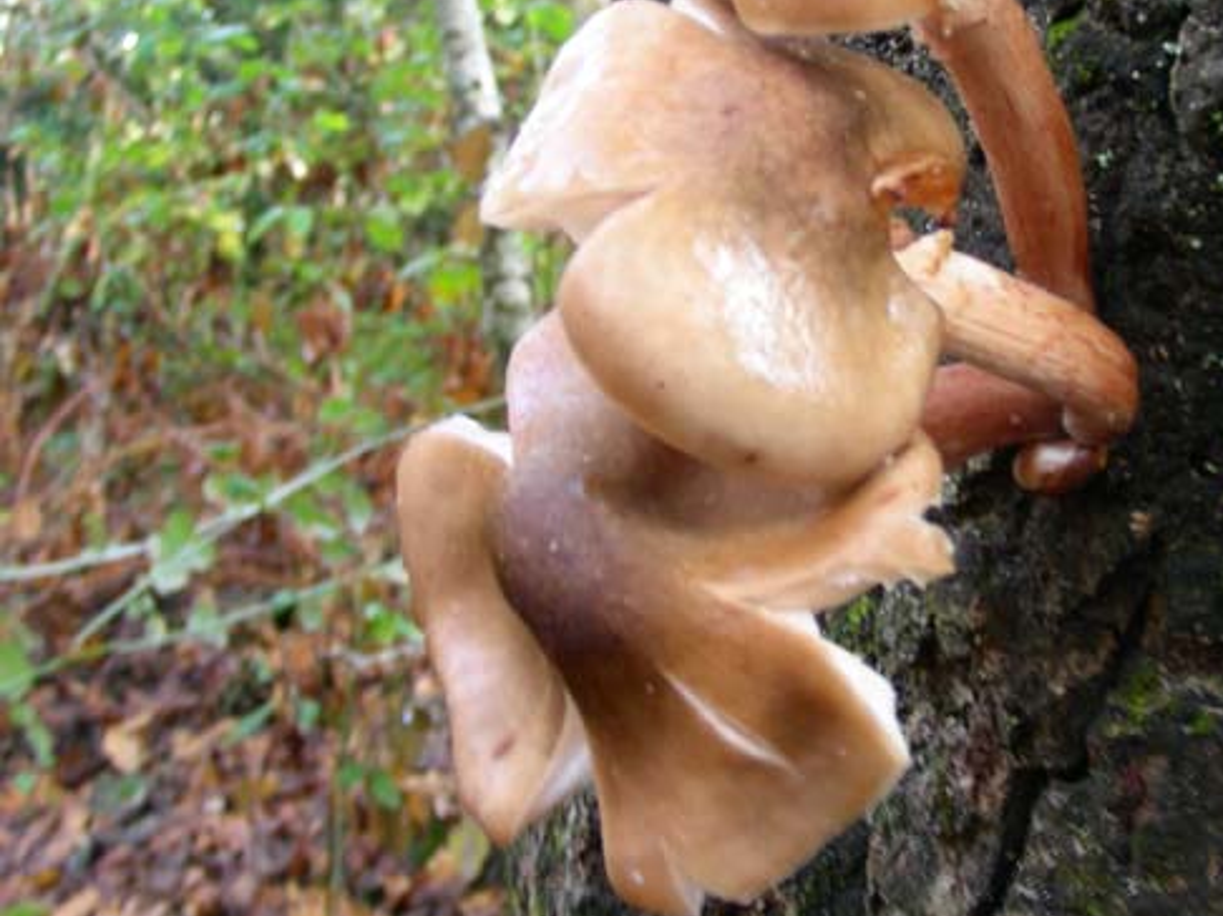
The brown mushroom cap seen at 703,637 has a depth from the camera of 0.274 meters.
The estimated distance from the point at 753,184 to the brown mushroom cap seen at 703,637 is 0.063 meters.
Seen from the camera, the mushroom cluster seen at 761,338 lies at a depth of 0.250 meters.
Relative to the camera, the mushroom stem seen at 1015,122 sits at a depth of 0.292 meters.
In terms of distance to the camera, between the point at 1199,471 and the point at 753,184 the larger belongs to the point at 1199,471.
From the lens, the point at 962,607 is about 0.340 meters away.
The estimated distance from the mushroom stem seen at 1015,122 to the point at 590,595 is 0.091 meters.
